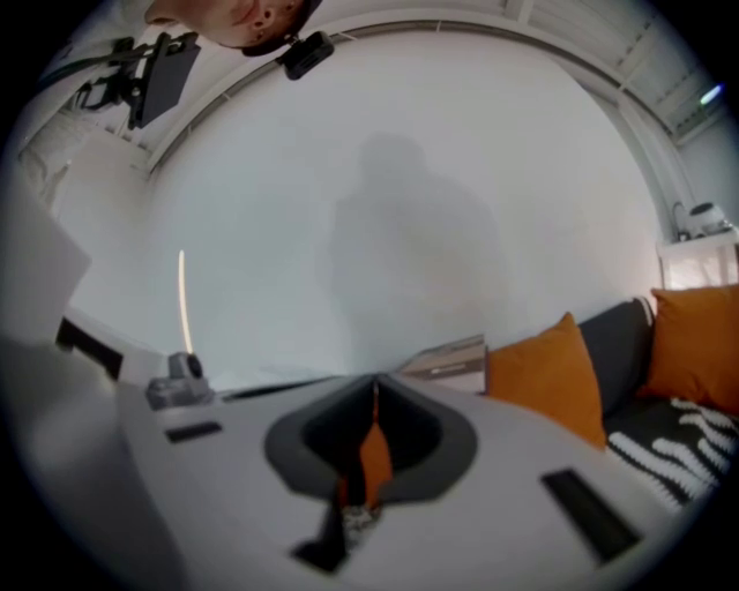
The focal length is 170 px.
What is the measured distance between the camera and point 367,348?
460 mm

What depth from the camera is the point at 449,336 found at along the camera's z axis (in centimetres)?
42.0

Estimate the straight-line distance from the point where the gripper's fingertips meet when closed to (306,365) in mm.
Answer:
473

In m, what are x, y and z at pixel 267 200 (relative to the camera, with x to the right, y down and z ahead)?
(-0.393, -0.339, 0.546)

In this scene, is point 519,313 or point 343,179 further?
point 343,179

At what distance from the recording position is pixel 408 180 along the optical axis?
0.449m

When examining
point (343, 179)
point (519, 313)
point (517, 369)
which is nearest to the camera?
point (517, 369)

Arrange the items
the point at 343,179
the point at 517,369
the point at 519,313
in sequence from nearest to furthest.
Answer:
the point at 517,369
the point at 519,313
the point at 343,179

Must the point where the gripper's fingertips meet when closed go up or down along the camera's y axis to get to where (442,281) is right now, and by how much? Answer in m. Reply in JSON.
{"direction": "up", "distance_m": 0.079}

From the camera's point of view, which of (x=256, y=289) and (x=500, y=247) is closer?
(x=500, y=247)

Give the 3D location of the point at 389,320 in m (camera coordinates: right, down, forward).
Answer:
(0.044, 0.077, 0.451)

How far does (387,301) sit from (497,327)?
0.988 ft

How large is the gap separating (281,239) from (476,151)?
2.272 feet

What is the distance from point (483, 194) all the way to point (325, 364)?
2.214 feet

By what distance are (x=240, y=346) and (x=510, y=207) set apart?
3.378 feet

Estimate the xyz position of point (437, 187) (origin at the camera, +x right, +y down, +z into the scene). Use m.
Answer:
(0.181, -0.293, 0.433)

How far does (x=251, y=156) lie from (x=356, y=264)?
76.5 cm

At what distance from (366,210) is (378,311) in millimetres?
285

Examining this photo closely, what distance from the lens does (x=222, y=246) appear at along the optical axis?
0.593 m

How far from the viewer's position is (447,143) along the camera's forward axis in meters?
0.428

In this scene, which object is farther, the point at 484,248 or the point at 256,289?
the point at 256,289

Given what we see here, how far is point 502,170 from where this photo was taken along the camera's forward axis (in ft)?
1.296

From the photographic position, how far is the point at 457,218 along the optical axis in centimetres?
42.2

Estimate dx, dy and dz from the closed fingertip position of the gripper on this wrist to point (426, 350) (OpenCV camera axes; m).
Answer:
(0.146, 0.101, 0.322)

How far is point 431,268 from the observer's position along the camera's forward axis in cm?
43.4

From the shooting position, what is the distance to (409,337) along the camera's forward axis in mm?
440

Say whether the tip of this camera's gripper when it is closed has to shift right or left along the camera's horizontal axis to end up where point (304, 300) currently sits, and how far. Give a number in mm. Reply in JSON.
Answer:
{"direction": "left", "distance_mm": 200}
